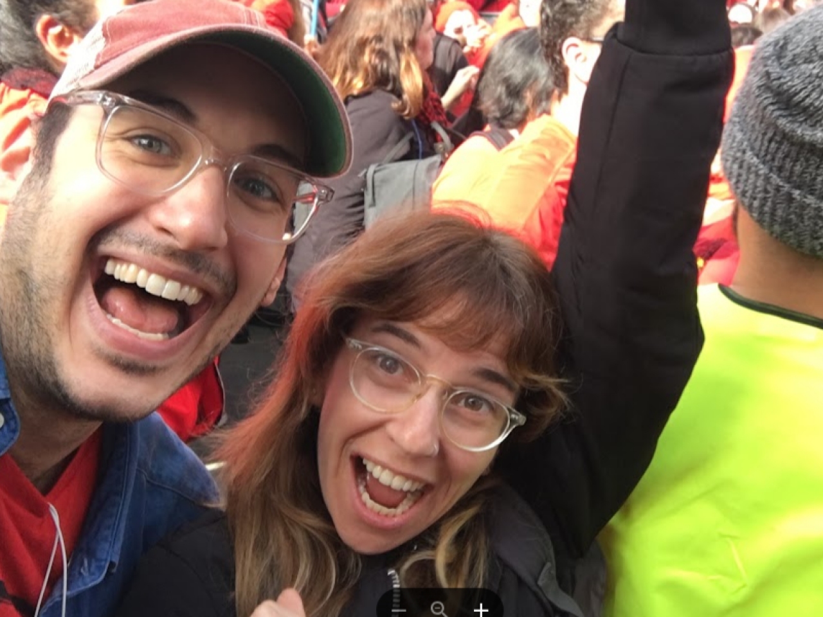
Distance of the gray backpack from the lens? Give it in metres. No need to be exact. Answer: Approximately 2.4 metres.
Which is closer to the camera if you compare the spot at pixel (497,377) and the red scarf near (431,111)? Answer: It's the spot at pixel (497,377).
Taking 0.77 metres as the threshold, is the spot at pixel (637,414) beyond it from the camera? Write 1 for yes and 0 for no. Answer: 1
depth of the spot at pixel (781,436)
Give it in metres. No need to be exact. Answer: Maybe 1.6 metres.
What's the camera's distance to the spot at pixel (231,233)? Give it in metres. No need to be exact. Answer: Around 1.6 metres.
